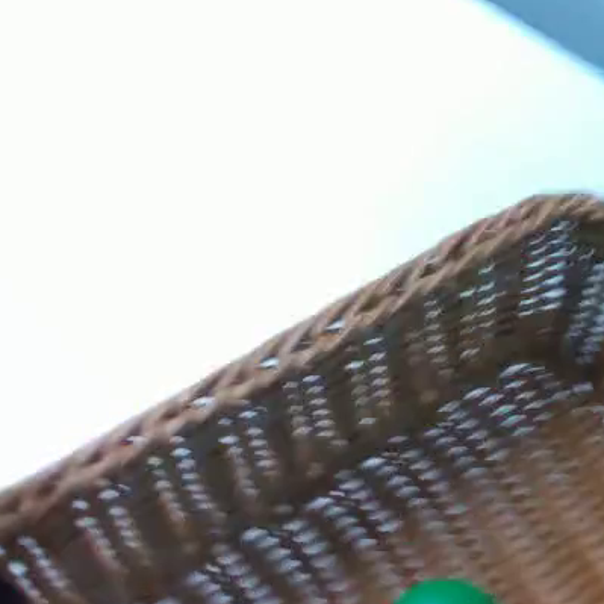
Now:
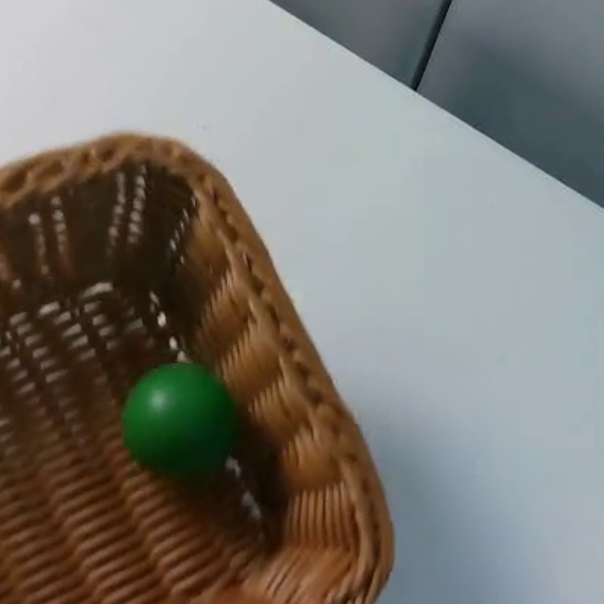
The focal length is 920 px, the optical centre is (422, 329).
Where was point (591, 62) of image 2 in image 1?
out of view
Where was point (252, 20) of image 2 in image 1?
out of view
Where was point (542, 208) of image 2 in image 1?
out of view
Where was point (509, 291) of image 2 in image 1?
out of view
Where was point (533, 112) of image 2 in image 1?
out of view
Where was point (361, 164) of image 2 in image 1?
out of view
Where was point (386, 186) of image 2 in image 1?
out of view
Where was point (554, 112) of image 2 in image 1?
out of view
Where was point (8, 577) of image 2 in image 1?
out of view
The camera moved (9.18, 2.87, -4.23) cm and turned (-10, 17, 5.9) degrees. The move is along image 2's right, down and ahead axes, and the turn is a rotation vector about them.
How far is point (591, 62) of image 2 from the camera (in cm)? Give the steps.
Same point in image 1: out of view, so can't triangulate
Estimated depth ≈ 53.9 cm
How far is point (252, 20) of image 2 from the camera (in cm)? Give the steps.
Same point in image 1: out of view, so can't triangulate
Estimated depth ≈ 52.0 cm
